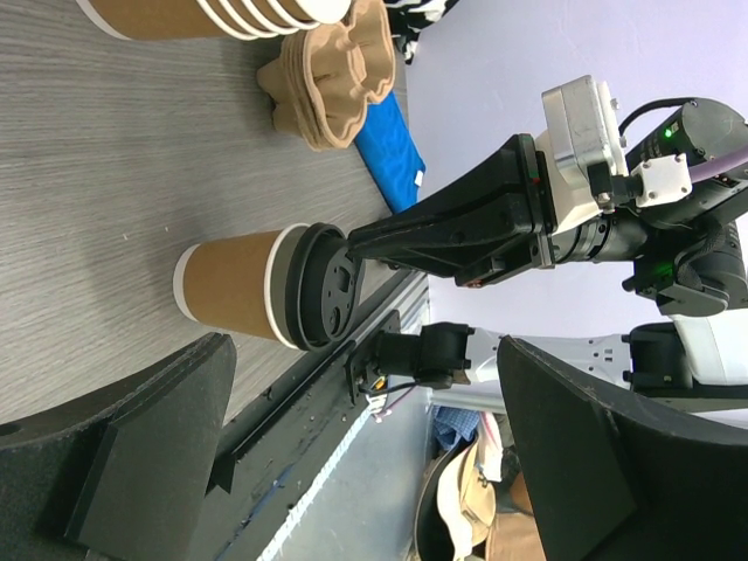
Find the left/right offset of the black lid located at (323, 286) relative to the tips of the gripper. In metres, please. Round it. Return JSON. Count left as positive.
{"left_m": 0.03}
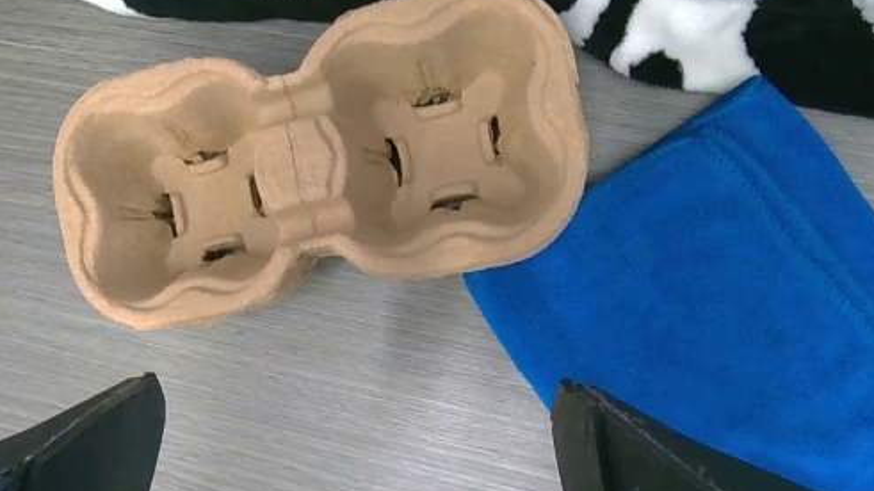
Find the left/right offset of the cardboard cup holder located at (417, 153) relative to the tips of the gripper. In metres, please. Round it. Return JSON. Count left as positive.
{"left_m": -0.02}
